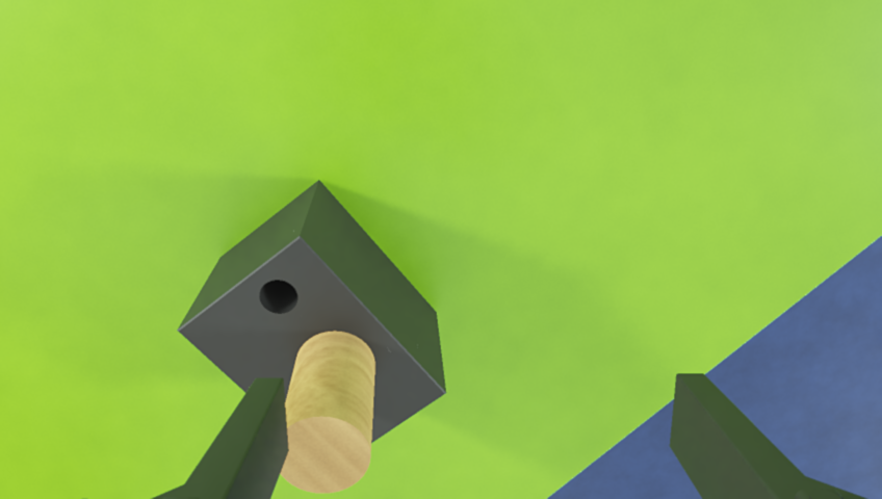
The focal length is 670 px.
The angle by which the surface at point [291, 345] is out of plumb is 90°.
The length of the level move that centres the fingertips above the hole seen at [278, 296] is 5.8 centimetres.
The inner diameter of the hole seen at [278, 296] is 1.3 centimetres.
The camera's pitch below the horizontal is 67°.
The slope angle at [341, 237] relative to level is 90°.
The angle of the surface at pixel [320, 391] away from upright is 0°.
